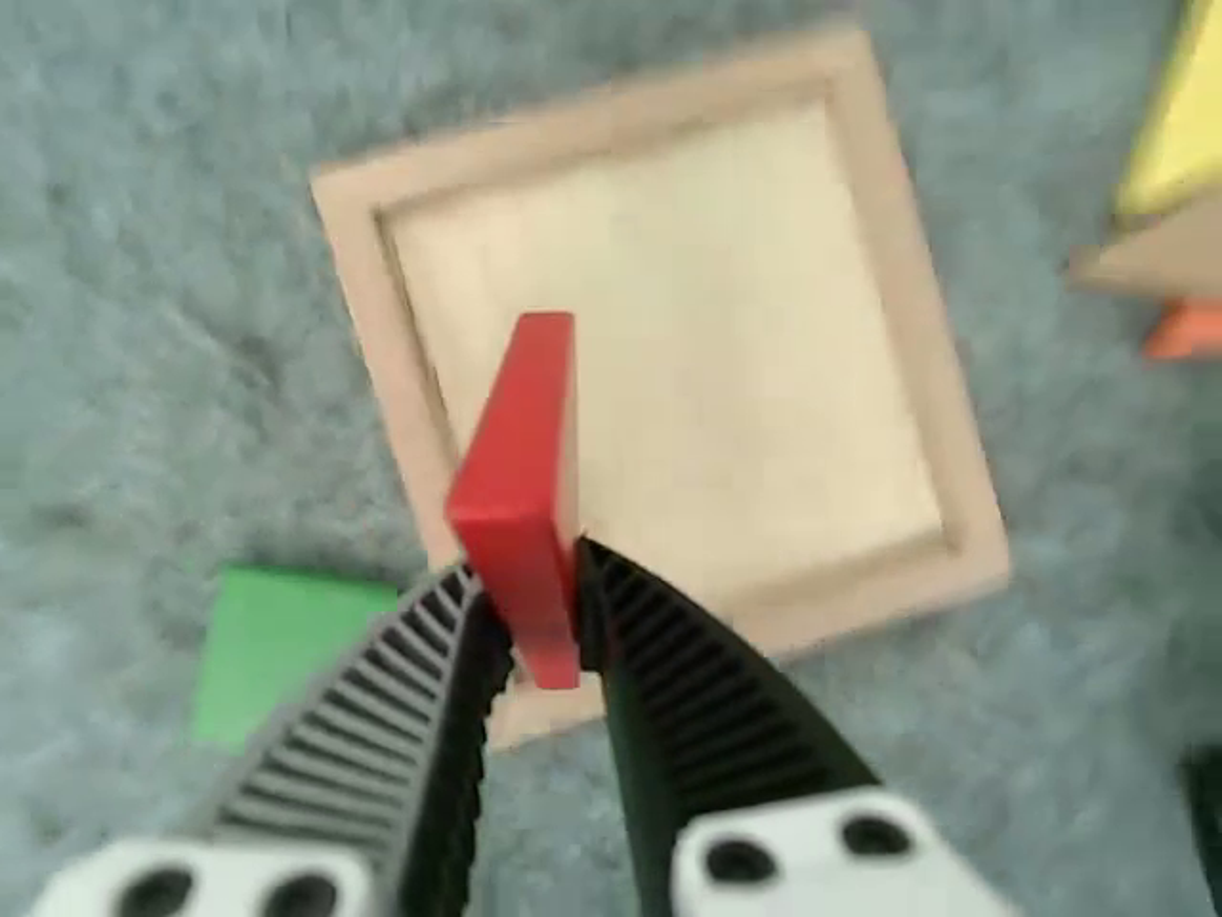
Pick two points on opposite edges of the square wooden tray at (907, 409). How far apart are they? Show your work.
Physical size ≈ 10.7 cm
Edge pixels: (396, 456), (942, 299)
Size in the image = √((942 − 396)² + (456 − 299)²) = 568 px
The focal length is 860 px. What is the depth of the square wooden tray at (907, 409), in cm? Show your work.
Depth = focal length × physical size / size in the image = 860 × 10.7 / 568 = 16.2 cm
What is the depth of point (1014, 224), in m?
0.165
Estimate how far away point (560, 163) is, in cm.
16.6
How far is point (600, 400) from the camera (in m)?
0.170
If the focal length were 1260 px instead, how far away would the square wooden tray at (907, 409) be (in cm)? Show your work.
Depth = focal length × physical size / size in the image = 1260 × 10.7 / 568 = 23.7 cm
